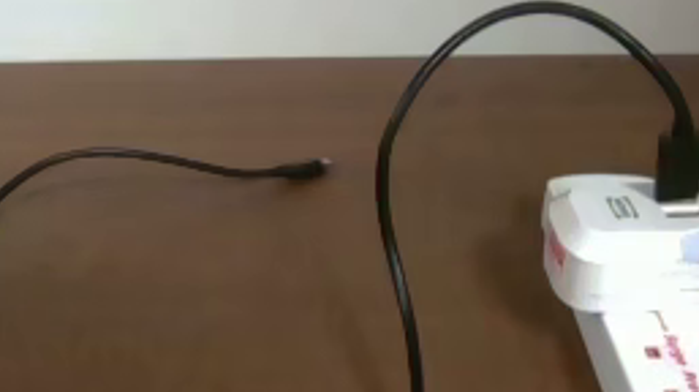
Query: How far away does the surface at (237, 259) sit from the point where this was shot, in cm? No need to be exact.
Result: 42
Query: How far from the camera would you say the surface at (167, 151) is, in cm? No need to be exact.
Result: 51
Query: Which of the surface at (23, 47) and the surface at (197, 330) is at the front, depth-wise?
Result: surface at (197, 330)
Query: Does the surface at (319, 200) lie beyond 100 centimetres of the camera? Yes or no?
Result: No
